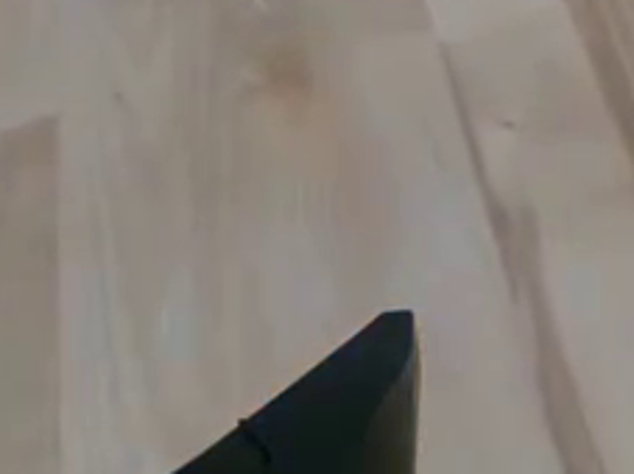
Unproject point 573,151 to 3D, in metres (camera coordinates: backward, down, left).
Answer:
(-0.278, -0.027, -0.082)

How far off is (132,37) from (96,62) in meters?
0.016

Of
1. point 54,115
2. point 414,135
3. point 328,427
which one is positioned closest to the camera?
point 328,427

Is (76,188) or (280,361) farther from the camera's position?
(76,188)

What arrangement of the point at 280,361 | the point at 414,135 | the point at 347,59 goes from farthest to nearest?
the point at 347,59, the point at 414,135, the point at 280,361

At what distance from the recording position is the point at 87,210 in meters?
0.324

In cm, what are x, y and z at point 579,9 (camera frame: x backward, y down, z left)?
(-30.3, -8.0, -9.1)

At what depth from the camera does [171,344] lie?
0.291 m

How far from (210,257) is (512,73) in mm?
116

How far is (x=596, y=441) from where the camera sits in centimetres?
23.6

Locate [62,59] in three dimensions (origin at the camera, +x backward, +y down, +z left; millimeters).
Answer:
(-362, -68, 94)

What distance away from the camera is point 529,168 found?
28.0 centimetres

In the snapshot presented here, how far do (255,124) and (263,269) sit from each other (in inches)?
2.24

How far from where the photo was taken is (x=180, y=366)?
286mm

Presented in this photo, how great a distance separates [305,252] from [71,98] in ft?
0.391

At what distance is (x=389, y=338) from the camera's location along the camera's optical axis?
0.098m

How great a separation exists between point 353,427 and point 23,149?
0.295 m

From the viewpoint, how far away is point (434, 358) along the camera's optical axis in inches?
10.31

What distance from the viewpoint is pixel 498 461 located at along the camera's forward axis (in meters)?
0.243

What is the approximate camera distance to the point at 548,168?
0.278 metres

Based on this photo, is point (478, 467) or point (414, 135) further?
point (414, 135)

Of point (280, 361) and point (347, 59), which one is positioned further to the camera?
point (347, 59)
